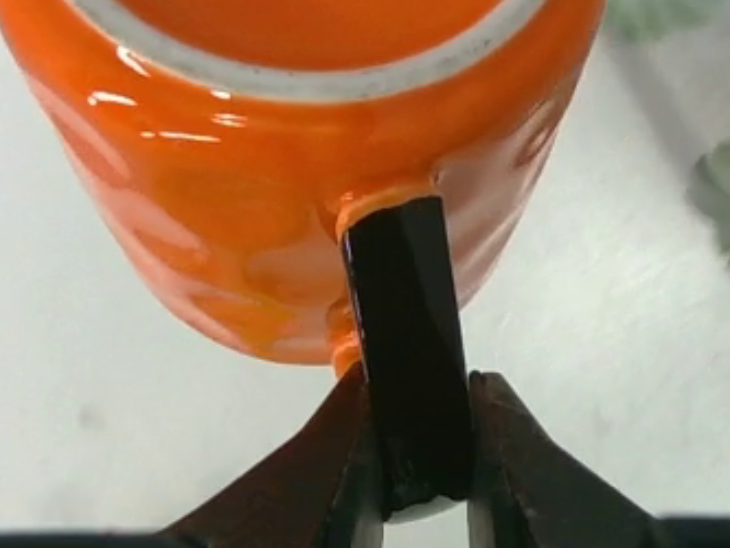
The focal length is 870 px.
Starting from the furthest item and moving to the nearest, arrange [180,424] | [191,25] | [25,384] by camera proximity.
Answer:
[25,384] → [180,424] → [191,25]

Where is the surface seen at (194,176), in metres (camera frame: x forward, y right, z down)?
(0.107, -0.021, -0.012)

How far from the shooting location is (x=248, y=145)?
0.10 m

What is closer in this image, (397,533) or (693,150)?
(693,150)

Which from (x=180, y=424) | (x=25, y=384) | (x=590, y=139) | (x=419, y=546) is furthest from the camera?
(x=25, y=384)

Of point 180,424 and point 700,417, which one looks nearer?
point 700,417

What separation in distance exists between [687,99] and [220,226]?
0.23 metres

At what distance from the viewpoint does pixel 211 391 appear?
0.46 metres

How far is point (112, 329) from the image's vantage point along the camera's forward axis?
1.632 ft

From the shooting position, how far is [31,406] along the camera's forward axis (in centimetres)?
55.0

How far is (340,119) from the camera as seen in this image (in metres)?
0.10

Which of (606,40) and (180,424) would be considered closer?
(606,40)

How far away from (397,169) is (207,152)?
2.3cm

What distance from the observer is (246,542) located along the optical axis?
2.91 inches

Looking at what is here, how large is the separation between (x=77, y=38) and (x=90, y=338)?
0.43 metres

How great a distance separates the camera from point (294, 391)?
427 mm

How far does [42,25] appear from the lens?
10.3cm

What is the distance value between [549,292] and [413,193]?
24.6 cm

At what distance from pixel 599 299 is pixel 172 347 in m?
0.24

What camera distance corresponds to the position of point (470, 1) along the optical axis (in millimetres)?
104

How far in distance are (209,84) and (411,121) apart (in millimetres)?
23

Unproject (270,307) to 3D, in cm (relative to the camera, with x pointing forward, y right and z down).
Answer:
(14.1, -1.5, 0.5)

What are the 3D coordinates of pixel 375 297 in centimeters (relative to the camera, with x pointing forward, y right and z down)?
(11.4, 0.2, 0.3)
